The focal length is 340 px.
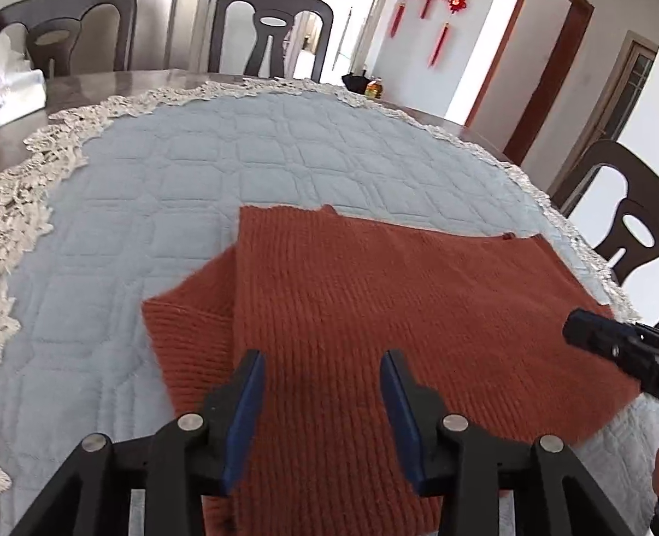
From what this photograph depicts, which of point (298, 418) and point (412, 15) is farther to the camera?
point (412, 15)

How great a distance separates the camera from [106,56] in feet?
1.718

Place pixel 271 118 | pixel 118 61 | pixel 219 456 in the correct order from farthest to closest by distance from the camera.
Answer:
pixel 118 61, pixel 271 118, pixel 219 456

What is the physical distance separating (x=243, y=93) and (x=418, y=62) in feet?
8.784

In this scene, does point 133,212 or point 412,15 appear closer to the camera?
point 133,212

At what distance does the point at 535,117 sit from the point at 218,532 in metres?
3.270

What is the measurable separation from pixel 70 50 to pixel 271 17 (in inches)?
25.60

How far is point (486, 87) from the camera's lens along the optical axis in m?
2.031

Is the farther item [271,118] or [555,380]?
[271,118]

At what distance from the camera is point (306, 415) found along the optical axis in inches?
5.04

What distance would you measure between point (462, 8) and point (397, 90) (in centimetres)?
105.5

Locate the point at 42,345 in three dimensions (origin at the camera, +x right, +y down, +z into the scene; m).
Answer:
(-0.145, 0.039, 0.121)

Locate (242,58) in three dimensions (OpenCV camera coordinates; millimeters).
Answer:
(-314, -769, 1029)

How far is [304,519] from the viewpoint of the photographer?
0.314 feet

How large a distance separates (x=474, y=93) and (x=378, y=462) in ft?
8.542

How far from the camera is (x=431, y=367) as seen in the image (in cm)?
16.0

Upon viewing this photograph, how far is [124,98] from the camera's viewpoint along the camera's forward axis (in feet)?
1.124

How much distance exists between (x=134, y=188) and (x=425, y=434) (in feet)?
0.811

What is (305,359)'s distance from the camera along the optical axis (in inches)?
5.67

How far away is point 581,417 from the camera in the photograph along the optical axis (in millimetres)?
155

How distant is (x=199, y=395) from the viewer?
12.1 cm

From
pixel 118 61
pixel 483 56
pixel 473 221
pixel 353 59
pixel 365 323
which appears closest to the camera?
pixel 365 323

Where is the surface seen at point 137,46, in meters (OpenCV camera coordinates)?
(-0.584, -0.685, 0.742)
